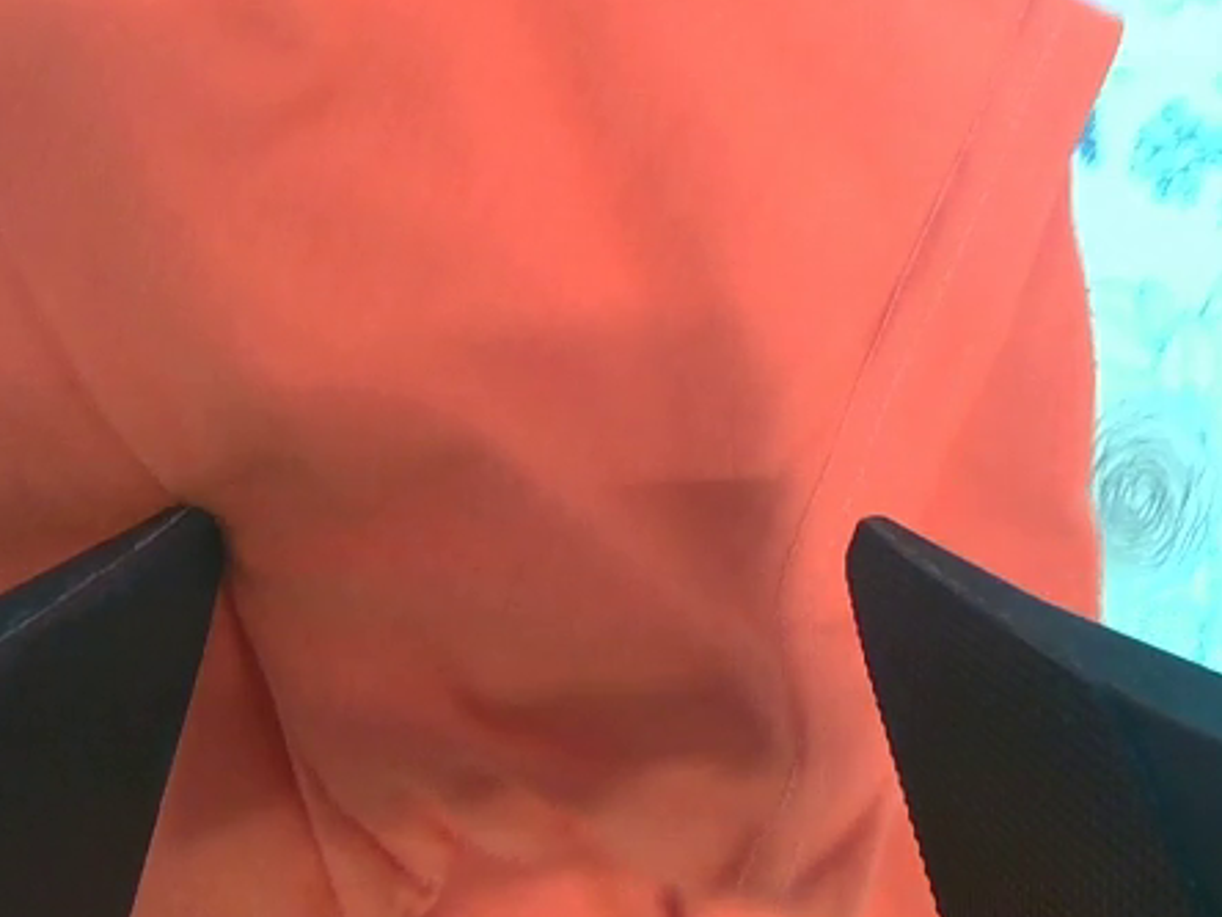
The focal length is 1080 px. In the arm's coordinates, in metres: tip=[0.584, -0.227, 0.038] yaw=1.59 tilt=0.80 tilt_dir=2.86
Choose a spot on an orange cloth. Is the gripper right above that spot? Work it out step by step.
Orange cloth: pixel (485, 163)
Spot straight below the gripper: (522, 535)
Error right in the picture ~ -0.004 m
Error up in the picture ~ 0.051 m
Picture right, in the arm's axes = (cos(yaw), sin(yaw)) = (cos(1.59), sin(1.59)) = (-0.019, 1.000)
Picture up, in the arm's axes = (-sin(yaw), cos(yaw)) = (-1.000, -0.019)
Move = error right * picture right + error up * picture up = -0.004 * (-0.019, 1.000) + 0.051 * (-1.000, -0.019) = (-0.051, -0.005) m
New position = tip + move = (0.584, -0.227) + (-0.051, -0.005) = (0.533, -0.232) m
Length of the move = sqrt((-0.051)**2 + (-0.005)**2) = 0.051 m
Lined up (within 0.02 m)? 0.051 >= 0.02, so no
